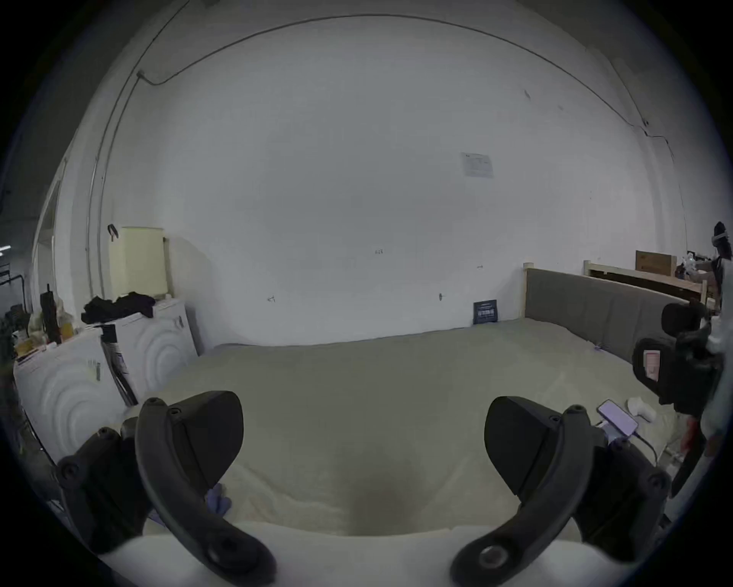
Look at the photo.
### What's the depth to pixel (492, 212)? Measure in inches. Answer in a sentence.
Pixel (492, 212) appears at a camera distance of 44.3 inches.

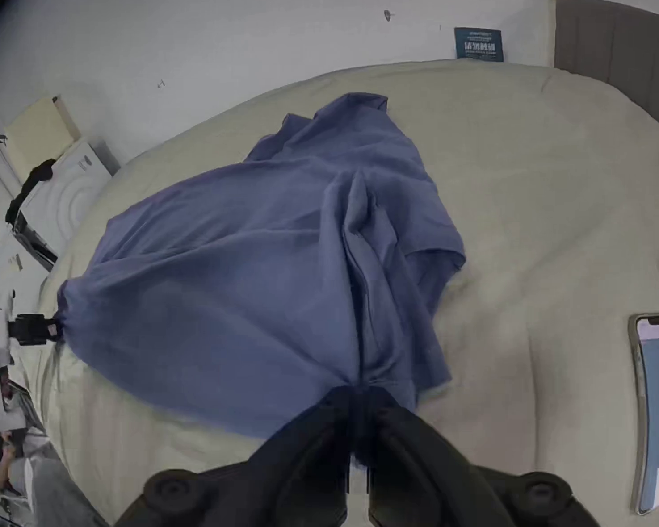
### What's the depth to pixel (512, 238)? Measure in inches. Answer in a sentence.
Pixel (512, 238) appears at a camera distance of 5.9 inches.

